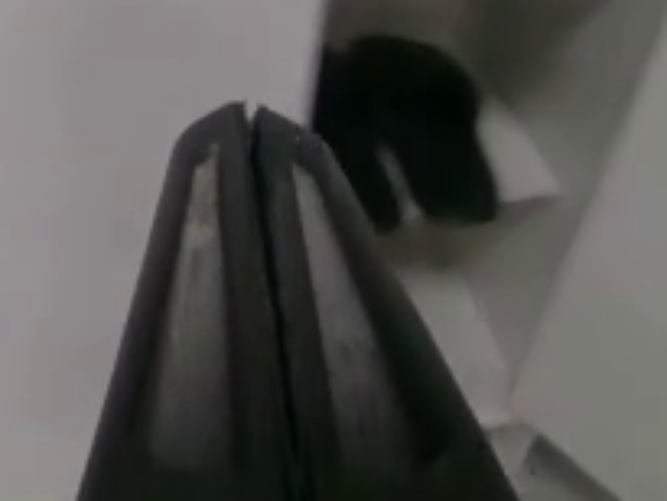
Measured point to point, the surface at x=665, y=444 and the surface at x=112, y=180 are 0.442 m apart.
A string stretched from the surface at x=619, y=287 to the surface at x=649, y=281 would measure 0.025 m.
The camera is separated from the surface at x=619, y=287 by 0.736 m.
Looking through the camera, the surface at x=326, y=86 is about 0.793 m away.
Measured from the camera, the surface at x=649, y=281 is 0.715 m away.
